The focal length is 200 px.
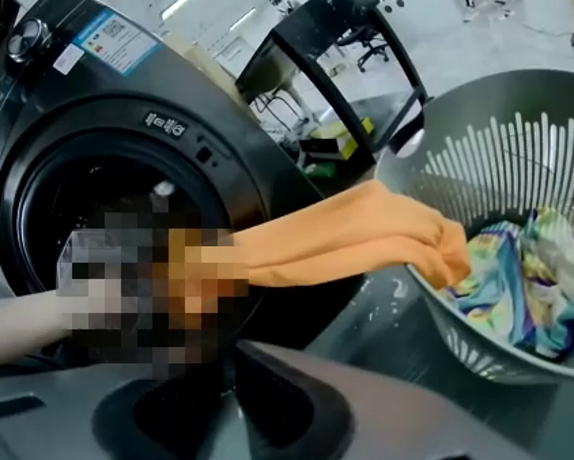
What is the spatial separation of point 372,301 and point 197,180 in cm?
44.6

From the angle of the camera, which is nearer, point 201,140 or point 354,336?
point 201,140

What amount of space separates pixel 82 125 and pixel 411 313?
64.3 cm

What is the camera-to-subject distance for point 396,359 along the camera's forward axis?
35.5 cm

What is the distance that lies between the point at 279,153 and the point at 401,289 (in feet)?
1.273

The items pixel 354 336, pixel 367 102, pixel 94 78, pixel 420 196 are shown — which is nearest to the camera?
pixel 94 78

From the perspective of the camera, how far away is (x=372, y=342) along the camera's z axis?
406mm

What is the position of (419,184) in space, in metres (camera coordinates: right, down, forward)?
(0.202, -0.068, 0.298)

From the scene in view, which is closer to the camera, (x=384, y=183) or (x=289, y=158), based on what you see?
(x=384, y=183)

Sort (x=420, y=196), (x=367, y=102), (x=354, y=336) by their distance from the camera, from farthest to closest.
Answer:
(x=367, y=102)
(x=354, y=336)
(x=420, y=196)

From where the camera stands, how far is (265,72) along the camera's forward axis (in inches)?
30.85

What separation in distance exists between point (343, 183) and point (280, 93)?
63.3cm

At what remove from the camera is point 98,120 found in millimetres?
174

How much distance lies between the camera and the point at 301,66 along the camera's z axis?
533 mm

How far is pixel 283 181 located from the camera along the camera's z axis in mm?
315

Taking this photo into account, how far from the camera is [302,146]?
942mm

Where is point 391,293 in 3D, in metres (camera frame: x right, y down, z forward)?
(0.239, 0.138, 0.451)

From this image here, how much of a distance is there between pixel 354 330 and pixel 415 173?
1.129 feet

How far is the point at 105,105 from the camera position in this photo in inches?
6.72

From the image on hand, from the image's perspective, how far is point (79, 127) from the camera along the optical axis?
16.4cm

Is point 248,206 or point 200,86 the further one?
point 248,206

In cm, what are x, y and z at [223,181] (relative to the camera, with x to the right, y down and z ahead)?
(-8.7, -7.0, 27.8)

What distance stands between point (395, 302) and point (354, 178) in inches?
18.99
